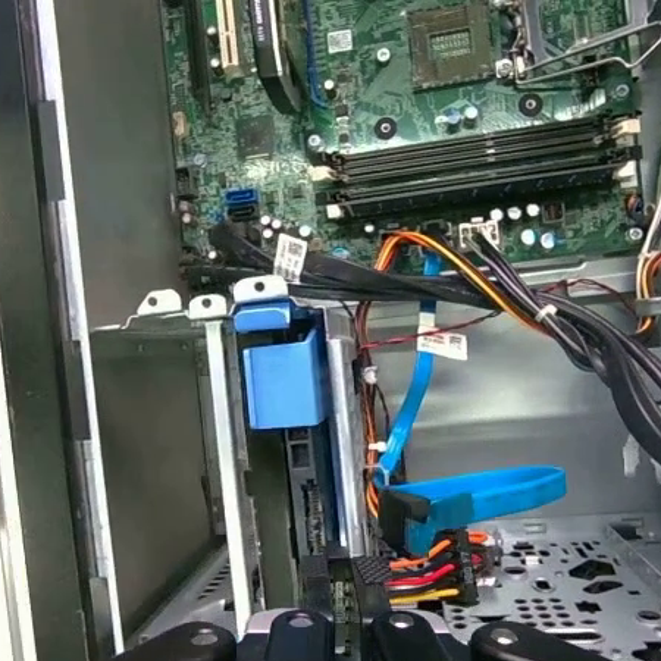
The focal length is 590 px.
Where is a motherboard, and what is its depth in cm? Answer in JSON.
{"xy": [338, 124], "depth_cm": 31.9}
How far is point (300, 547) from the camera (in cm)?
18.9
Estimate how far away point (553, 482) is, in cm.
17.5
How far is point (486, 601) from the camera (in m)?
0.25
